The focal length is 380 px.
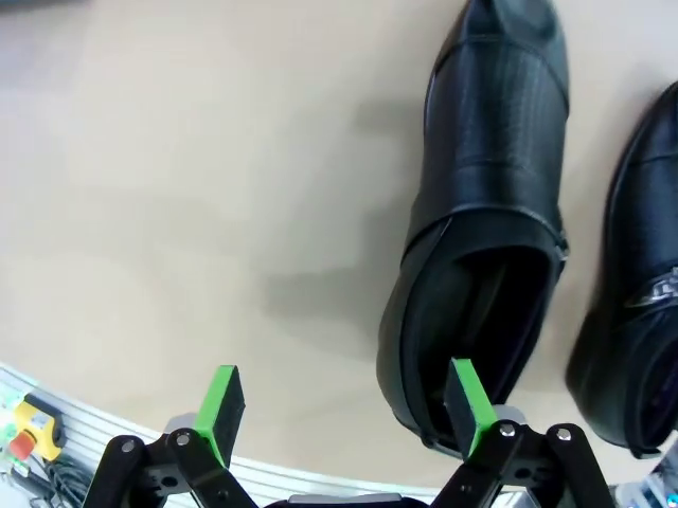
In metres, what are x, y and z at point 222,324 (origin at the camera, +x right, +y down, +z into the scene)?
(-0.080, 0.043, 0.256)

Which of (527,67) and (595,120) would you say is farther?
(595,120)

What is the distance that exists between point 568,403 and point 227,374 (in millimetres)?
290

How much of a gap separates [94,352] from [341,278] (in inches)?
8.45

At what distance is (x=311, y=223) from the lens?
9.19 inches

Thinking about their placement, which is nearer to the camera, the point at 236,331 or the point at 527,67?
the point at 527,67

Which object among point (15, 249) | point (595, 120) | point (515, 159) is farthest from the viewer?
point (15, 249)

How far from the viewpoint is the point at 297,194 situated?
0.228 meters

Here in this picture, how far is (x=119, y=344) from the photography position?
264mm

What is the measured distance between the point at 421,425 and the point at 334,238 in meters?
0.122

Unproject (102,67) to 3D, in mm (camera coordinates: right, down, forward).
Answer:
(-160, -132, 202)

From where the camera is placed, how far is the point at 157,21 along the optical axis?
19.4 cm

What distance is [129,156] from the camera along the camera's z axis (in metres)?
0.221

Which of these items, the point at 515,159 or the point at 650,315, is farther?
the point at 650,315

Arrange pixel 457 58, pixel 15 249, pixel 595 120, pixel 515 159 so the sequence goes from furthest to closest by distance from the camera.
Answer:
pixel 15 249 → pixel 595 120 → pixel 457 58 → pixel 515 159

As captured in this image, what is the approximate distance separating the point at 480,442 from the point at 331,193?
16.9cm

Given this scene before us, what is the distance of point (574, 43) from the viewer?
0.628 feet

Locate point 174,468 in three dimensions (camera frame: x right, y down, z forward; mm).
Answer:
(-43, 54, 84)

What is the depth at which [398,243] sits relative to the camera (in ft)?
0.774

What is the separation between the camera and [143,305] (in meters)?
0.253

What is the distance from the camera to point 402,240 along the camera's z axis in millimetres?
235

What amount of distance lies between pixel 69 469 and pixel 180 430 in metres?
0.667

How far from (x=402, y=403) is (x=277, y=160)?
0.152 m
